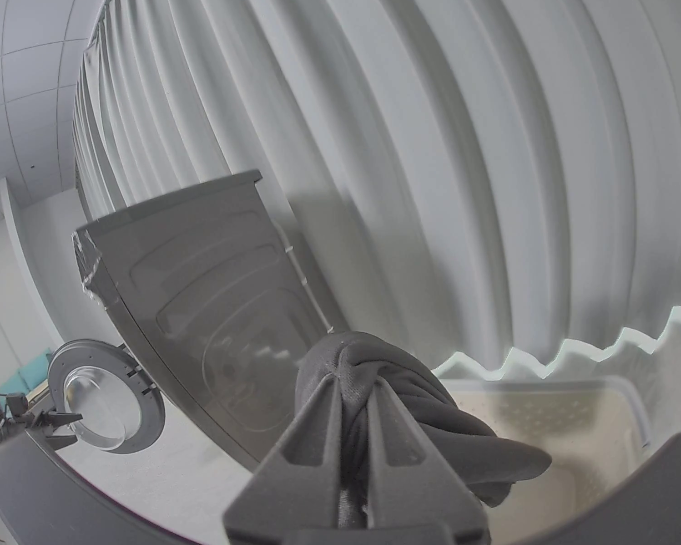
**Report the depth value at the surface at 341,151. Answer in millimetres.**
537 millimetres

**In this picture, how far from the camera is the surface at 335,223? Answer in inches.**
28.7 inches

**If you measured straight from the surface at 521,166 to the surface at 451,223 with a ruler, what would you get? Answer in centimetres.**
21.1 centimetres

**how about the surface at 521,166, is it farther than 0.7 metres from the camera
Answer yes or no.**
no

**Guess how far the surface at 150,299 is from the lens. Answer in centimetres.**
32.0 centimetres

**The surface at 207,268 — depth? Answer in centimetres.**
40.9 centimetres

